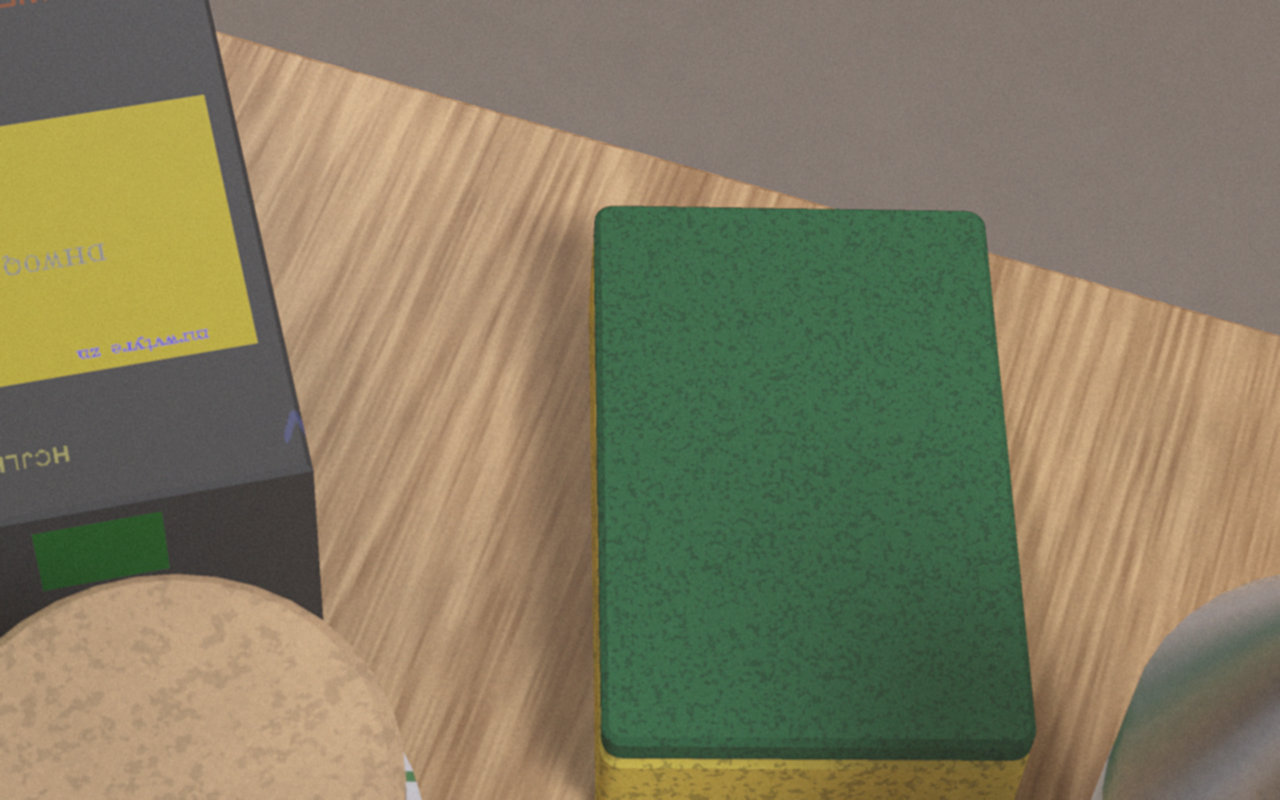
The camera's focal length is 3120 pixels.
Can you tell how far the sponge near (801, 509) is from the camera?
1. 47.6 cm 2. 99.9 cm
1
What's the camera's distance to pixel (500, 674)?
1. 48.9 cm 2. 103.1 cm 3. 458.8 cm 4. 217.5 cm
1
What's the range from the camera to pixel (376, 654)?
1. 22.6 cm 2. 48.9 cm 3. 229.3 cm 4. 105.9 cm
2
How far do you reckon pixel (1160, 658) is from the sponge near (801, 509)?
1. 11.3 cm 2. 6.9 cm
1
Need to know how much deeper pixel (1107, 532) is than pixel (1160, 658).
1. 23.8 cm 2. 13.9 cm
2
